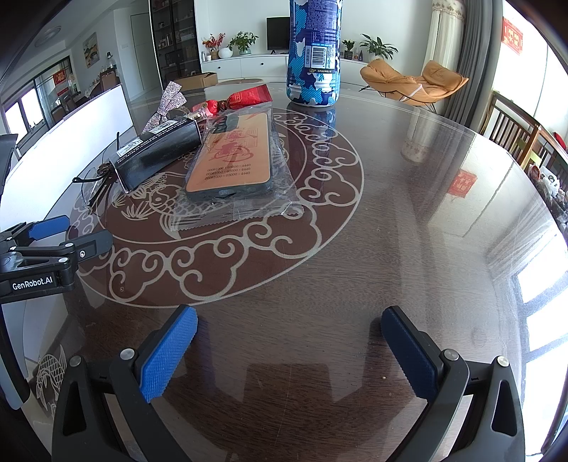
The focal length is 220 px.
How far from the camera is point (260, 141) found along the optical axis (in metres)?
0.211

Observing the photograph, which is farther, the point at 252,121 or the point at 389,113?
the point at 389,113

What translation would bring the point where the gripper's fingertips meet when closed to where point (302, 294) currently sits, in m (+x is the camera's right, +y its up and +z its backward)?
(0.009, 0.006, 0.000)

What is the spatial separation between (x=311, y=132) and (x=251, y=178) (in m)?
0.131

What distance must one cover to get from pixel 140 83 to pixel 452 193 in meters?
4.698

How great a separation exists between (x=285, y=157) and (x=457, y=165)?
0.252m

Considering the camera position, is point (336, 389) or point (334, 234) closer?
point (336, 389)

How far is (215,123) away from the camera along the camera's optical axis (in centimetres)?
25.0

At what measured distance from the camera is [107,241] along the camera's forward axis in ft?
0.462

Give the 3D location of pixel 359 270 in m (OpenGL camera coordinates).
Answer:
(0.048, -0.018, -0.139)

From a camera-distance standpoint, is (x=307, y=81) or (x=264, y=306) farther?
(x=307, y=81)

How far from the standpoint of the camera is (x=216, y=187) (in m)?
0.169

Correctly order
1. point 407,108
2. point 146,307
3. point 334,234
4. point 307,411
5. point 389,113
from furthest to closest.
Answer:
point 407,108
point 389,113
point 334,234
point 146,307
point 307,411

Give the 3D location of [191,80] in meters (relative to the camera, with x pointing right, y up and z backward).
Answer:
(-1.180, 2.028, -1.975)

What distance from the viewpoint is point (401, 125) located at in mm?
292

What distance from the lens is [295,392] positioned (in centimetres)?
9.6

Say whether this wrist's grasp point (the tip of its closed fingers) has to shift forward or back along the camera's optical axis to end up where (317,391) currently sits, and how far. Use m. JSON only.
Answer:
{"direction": "back", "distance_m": 0.034}

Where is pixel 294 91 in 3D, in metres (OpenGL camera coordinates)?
(0.014, 0.249, -0.295)

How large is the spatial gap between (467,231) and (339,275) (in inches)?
5.84

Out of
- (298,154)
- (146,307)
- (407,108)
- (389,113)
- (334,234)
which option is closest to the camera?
(146,307)

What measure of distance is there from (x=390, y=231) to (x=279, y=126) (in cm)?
20.3

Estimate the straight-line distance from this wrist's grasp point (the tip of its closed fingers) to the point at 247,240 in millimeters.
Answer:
53

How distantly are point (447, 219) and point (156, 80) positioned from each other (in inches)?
170.93

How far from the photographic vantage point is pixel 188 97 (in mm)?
405

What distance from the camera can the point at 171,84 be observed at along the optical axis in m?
0.214

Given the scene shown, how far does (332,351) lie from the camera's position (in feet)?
0.357

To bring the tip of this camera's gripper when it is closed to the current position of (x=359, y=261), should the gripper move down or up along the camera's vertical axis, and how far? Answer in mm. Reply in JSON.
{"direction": "up", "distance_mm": 24}
